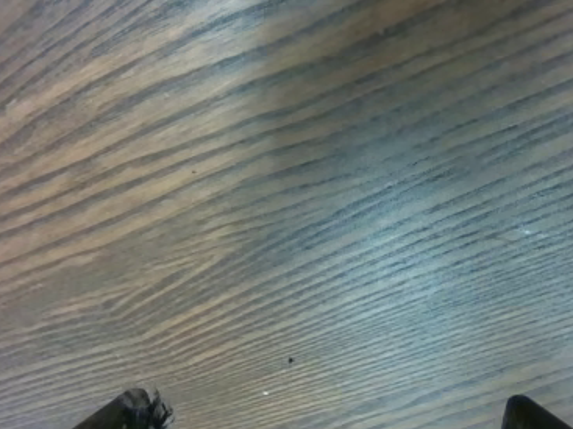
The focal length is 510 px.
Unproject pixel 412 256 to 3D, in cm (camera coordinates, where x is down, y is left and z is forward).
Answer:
(1.4, -4.2, 16.4)

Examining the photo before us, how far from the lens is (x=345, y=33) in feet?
0.432

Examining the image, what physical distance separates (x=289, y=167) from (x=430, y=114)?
0.044 m

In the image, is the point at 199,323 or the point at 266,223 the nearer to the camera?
the point at 266,223

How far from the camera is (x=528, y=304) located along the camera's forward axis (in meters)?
0.167

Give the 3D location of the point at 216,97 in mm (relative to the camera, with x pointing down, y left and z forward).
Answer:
(-33, 19, 148)

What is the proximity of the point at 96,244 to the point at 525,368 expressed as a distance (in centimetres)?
16.5

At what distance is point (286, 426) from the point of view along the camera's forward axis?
0.226m

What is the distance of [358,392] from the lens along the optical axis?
205 mm

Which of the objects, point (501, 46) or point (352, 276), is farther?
point (352, 276)

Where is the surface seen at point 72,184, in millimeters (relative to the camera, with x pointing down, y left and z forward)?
(-9, 69, 173)

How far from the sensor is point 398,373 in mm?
195

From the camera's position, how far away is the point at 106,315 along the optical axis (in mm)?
204

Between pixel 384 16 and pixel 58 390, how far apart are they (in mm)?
213

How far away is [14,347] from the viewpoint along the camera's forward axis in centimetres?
22.5

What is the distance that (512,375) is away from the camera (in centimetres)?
18.5

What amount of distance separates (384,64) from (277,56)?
2.9 cm

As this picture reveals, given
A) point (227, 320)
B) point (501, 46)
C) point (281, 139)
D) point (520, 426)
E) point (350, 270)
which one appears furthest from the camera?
point (227, 320)

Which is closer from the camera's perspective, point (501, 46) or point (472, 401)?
point (501, 46)

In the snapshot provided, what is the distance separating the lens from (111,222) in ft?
0.586

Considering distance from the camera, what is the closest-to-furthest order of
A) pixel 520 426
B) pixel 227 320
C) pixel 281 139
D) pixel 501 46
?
pixel 520 426, pixel 501 46, pixel 281 139, pixel 227 320

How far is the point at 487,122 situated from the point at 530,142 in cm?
1.4

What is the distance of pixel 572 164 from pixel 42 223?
17.3 centimetres
